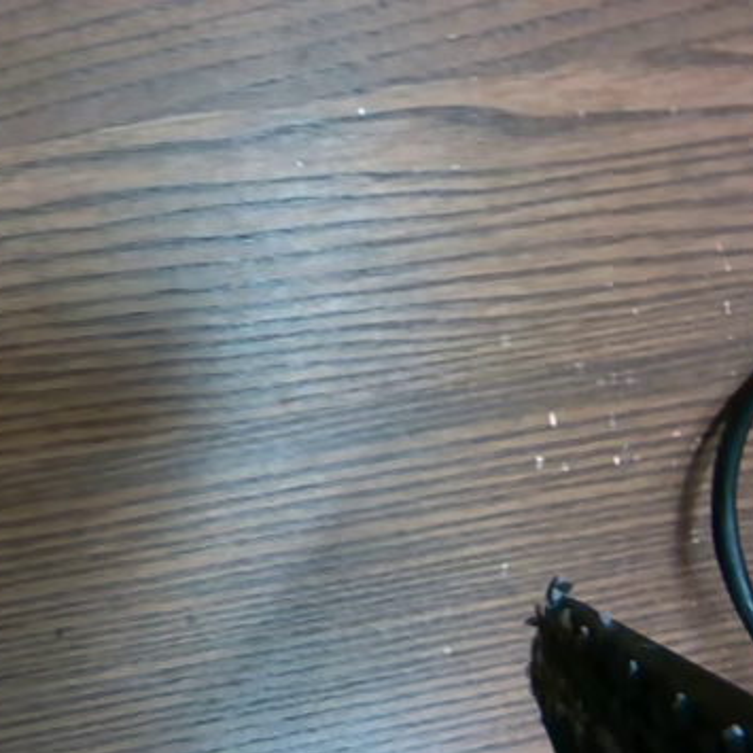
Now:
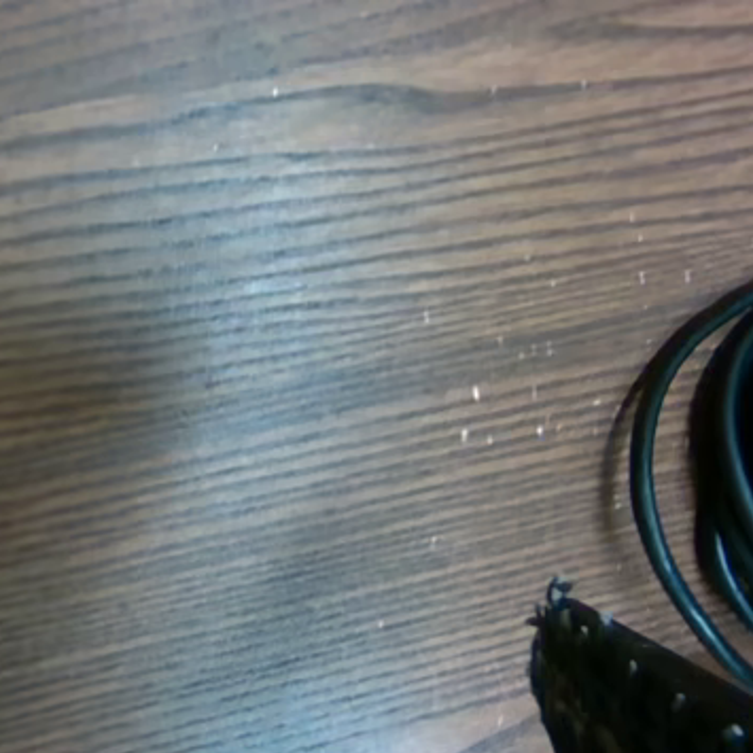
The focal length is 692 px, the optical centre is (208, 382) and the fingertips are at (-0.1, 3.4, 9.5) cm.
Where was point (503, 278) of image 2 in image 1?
[585, 304]
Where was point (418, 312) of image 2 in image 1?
[497, 336]
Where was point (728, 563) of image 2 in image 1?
out of view
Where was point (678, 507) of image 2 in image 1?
out of view
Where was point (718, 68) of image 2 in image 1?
out of view
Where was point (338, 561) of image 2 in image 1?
[407, 584]
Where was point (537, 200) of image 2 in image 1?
[622, 226]
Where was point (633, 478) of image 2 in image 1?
[714, 511]
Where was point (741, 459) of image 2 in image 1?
out of view
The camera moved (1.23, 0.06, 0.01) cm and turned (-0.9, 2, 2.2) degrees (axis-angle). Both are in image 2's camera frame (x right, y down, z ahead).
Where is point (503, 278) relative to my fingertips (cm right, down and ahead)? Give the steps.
In image 1: (585, 304)
Lens distortion: small
Without the rotation = (585, 304) rotated by (0.9, -2, -2.2) degrees = (552, 281)
Parallax in x = 552 - 503 = 49 px
Pixels from centre = 552 - 208 = 344 px
Depth = (focal length × move right - pixels from centre × move ahead) / parallax = (692 × 1.23 - 344 × 0.01) / 49 = (851.16 - 3.44) / 49 = 847.72 / 49 = 17.3 cm
Right of the camera = (x - centre x) × depth / focal length = (503 - 208) × 17.3 / 692 = 7.4 cm
Down from the camera = (y - centre y) × depth / focal length = (278 - 382) × 17.3 / 692 = -2.6 cm
Offset = (right, down, depth) - fingertips = (7.4, -2.6, 17.3) - (-0.1, 3.4, 9.5) = (7.5, -6.0, 7.8) cm
Would closing now pinch that exact spot? no
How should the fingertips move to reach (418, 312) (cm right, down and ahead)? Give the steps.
In image 1: (497, 336)
Lens distortion: small
Without the rotation = (497, 336) rotated by (0.9, -2, -2.2) degrees = (467, 315)
Parallax in x = 467 - 418 = 49 px
Pixels from centre = 467 - 208 = 259 px
Depth = (focal length × move right - pixels from centre × move ahead) / parallax = (692 × 1.23 - 259 × 0.01) / 49 = (851.16 - 2.59) / 49 = 848.57 / 49 = 17.3 cm
Right of the camera = (x - centre x) × depth / focal length = (418 - 208) × 17.3 / 692 = 5.2 cm
Down from the camera = (y - centre y) × depth / focal length = (312 - 382) × 17.3 / 692 = -1.8 cm
Offset = (right, down, depth) - fingertips = (5.2, -1.8, 17.3) - (-0.1, 3.4, 9.5) = (5.3, -5.2, 7.8) cm
Would closing now pinch that exact spot? no
